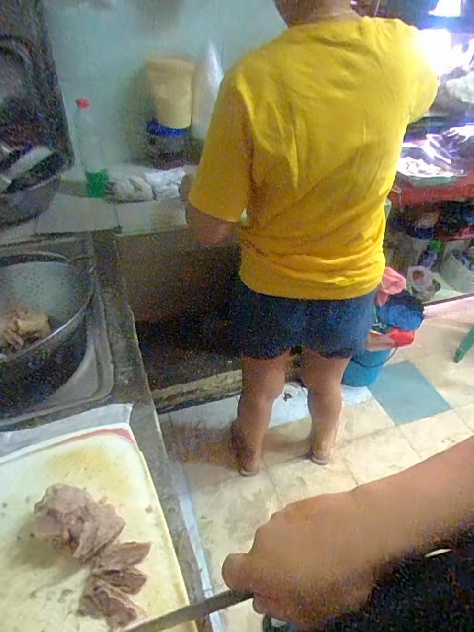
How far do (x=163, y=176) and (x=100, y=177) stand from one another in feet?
0.596

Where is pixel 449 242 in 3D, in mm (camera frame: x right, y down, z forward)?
(1230, -422, 2174)

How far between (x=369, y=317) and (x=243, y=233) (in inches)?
33.80

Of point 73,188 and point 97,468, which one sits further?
point 73,188

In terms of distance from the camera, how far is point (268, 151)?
62.9 centimetres

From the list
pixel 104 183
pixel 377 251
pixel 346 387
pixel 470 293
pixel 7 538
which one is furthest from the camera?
pixel 470 293

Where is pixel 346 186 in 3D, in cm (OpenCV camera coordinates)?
(19.7, -23.4, 67.9)

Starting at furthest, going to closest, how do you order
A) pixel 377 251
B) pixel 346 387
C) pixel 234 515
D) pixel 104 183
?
1. pixel 346 387
2. pixel 234 515
3. pixel 104 183
4. pixel 377 251

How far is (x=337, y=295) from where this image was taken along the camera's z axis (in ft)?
2.740

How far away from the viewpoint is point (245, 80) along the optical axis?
1.842ft

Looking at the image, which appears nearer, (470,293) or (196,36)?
(196,36)

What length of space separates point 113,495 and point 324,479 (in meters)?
1.141

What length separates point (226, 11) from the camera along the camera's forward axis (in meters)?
0.937

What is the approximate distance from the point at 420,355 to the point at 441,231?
82.8 cm

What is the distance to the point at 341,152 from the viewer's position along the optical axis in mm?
655

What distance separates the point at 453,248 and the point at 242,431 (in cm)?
165.7

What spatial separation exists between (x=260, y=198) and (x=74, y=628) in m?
0.663

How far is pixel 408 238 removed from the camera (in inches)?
80.43

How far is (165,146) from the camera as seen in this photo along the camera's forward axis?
3.745 feet

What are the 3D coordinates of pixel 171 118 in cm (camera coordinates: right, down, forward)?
(-19.0, -56.8, 108.4)

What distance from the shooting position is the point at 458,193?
158.8 centimetres

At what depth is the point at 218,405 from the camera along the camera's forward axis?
161.2 cm

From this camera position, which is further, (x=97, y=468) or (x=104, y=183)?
(x=104, y=183)
